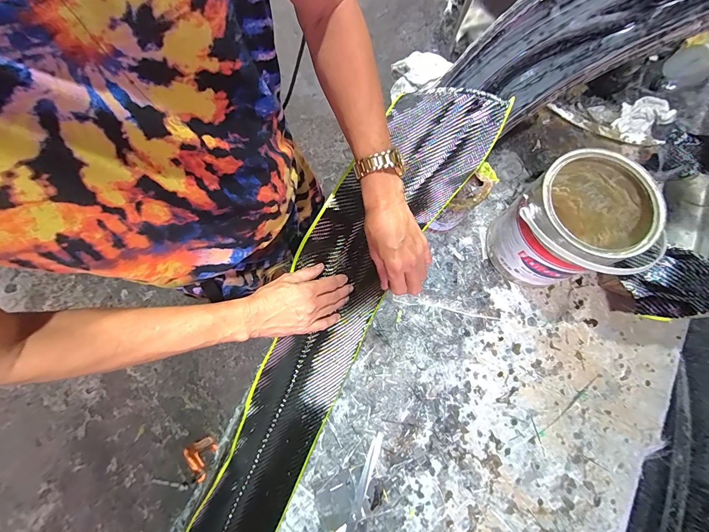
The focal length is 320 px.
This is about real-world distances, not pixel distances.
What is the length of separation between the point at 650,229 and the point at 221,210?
0.557 metres

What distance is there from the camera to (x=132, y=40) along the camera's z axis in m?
0.198

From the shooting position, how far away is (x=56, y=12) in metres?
0.162

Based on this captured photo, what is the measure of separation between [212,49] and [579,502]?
77.6 cm

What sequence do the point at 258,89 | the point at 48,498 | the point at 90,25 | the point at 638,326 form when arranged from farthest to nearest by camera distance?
the point at 48,498 > the point at 638,326 > the point at 258,89 > the point at 90,25

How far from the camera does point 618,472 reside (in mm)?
538

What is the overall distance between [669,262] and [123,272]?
0.732 m

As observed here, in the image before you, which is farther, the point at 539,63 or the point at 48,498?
the point at 48,498

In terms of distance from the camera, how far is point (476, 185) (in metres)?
0.543

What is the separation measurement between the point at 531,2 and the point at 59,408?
1.974 metres

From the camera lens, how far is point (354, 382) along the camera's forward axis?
580 millimetres

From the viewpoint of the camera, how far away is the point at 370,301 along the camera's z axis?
0.508 meters

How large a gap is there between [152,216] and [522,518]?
685mm

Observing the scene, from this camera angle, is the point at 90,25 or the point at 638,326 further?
the point at 638,326

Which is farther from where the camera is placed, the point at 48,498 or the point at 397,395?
the point at 48,498

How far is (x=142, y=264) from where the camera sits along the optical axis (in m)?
0.335

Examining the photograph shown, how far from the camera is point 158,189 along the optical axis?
27.0 centimetres

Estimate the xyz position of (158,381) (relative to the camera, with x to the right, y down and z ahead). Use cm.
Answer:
(-80.2, 47.5, 134.4)

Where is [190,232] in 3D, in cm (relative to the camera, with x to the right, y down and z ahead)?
(-17.3, -3.6, 34.4)

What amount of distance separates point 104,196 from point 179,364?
131.1 centimetres

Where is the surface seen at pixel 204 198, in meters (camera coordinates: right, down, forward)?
(-0.146, -0.066, 0.316)

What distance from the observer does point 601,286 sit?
610 millimetres

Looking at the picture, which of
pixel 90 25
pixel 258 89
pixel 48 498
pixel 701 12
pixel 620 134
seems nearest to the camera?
pixel 90 25
